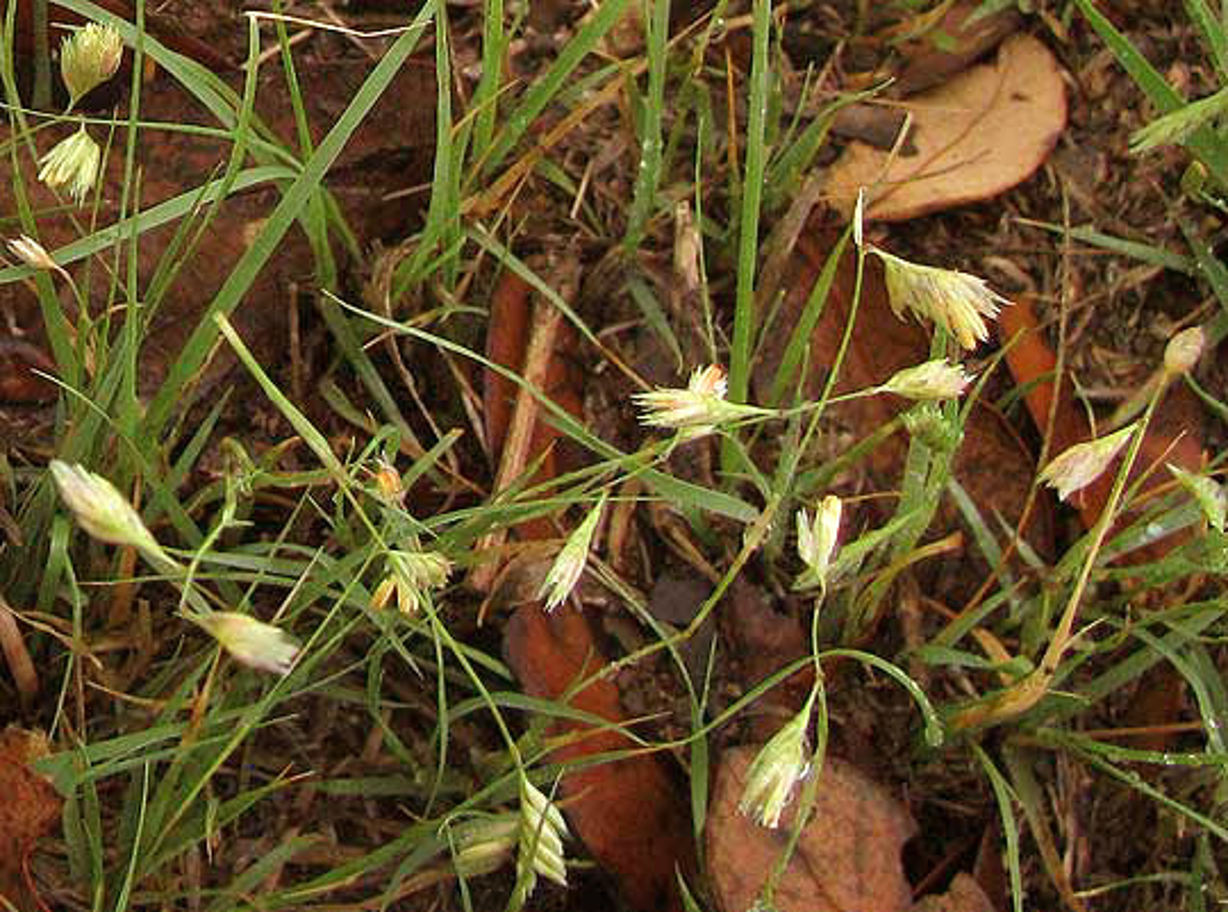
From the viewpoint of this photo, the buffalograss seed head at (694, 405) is 231 millimetres away.
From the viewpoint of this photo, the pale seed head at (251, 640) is 209 millimetres away.
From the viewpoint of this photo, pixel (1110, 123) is 319 millimetres away.
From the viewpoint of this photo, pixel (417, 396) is 279 millimetres away.
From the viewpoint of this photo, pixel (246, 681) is 254 millimetres away.
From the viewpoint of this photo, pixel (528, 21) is 302 millimetres away.
